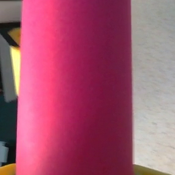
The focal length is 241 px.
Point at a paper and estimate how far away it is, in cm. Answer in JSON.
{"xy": [77, 59], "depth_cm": 6.7}
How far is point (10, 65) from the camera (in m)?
0.166
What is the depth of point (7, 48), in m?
0.164
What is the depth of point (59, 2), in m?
0.069
